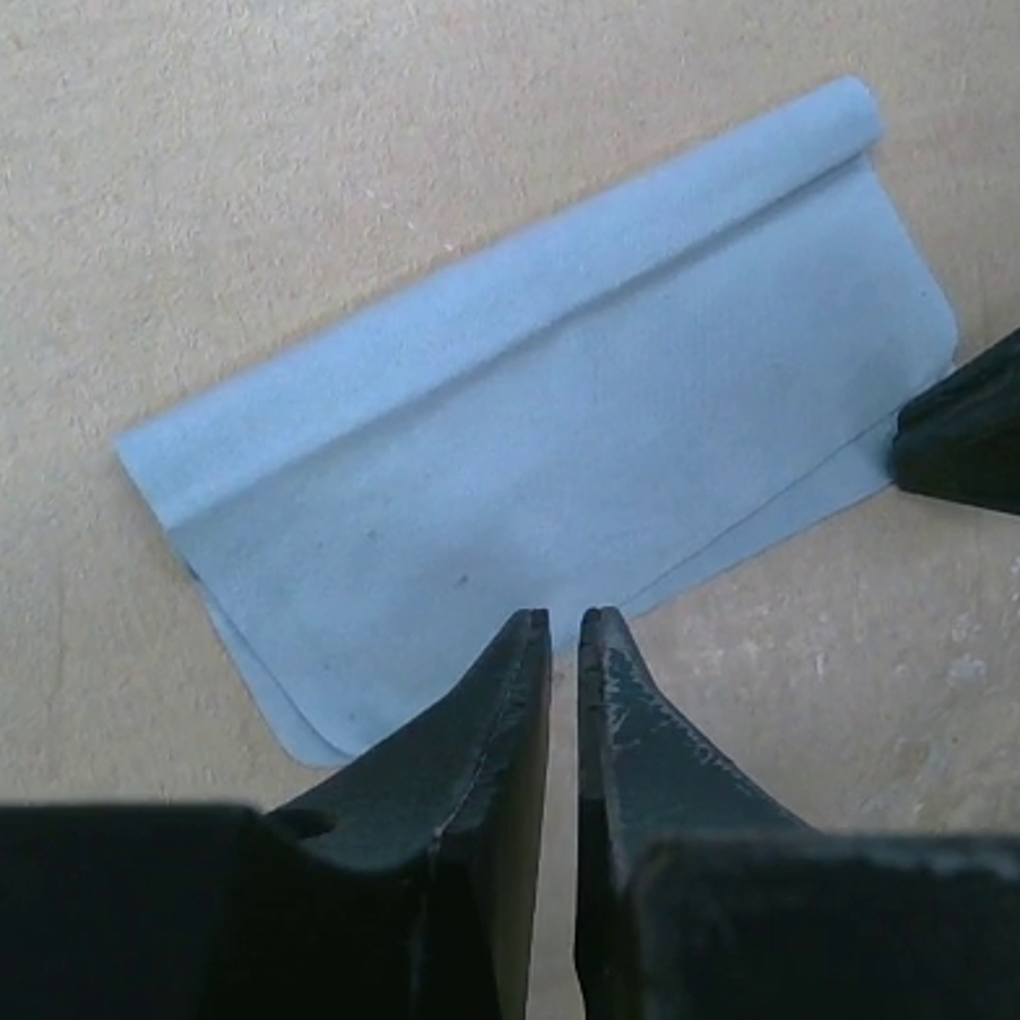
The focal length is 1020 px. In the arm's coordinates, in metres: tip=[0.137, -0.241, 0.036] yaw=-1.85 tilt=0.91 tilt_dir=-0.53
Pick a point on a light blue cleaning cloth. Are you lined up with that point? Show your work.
Light blue cleaning cloth: at (651, 386)
Spot straight below the gripper: (530, 615)
Error right in the picture ≈ 0.021 m
Error up in the picture ≈ 0.038 m
Picture right, in the arm's axes = (cos(yaw), sin(yaw)) = (cos(-1.85), sin(-1.85)) = (-0.276, -0.961)
Picture up, in the arm's axes = (-sin(yaw), cos(yaw)) = (0.961, -0.276)
Move = error right × picture right + error up × picture up = 0.021 × (-0.276, -0.961) + 0.038 × (0.961, -0.276) = (0.031, -0.031) m
New position = tip + move = (0.137, -0.241) + (0.031, -0.031) = (0.168, -0.272) m
Length of the move = √(0.031² + (-0.031)²) = 0.044 m
Lined up (within 0.02 m)? 0.044 ≥ 0.02, so no
